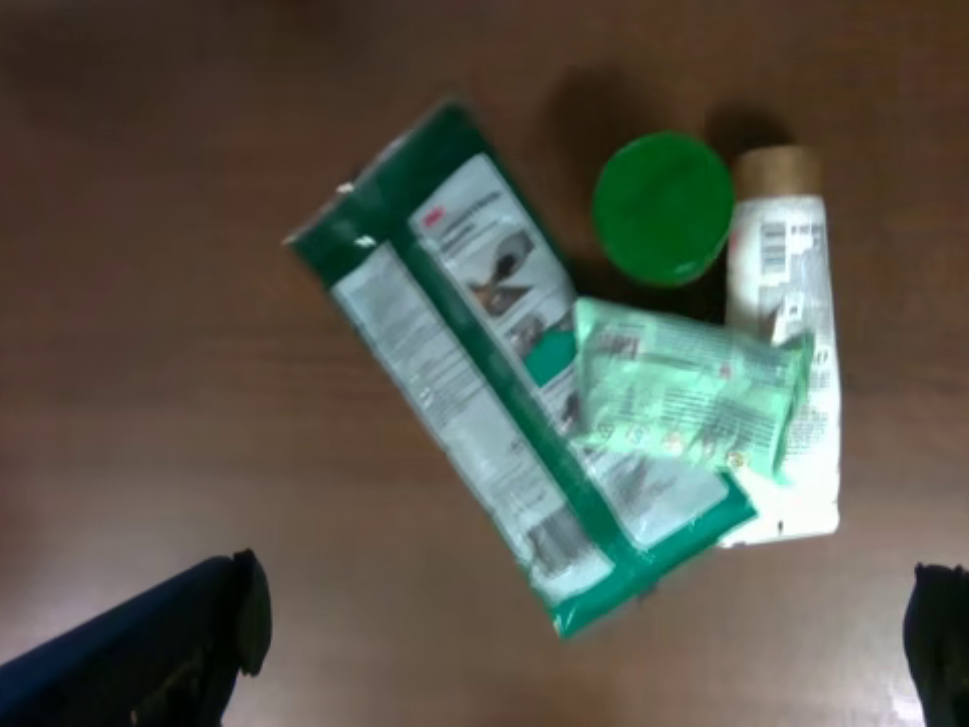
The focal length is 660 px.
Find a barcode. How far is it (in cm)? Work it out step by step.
Position in the image: (560, 544)
Edges: (543, 519), (569, 567)
Size in the image = sqrt((569 - 543)**2 + (567 - 519)**2) = 55 px
Real size ~ 3.2 cm
Depth = focal length * real size / size in the image = 660 * 3.2 / 55 = 38.4 cm
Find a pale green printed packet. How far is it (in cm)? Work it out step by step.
Position in the image: (689, 390)
Edges: (577, 371), (796, 408)
Size in the image = sqrt((796 - 577)**2 + (408 - 371)**2) = 222 px
Real size ~ 11.4 cm
Depth = focal length * real size / size in the image = 660 * 11.4 / 222 = 33.9 cm
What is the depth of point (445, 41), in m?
0.407
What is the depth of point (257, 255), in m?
0.431
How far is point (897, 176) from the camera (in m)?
0.367
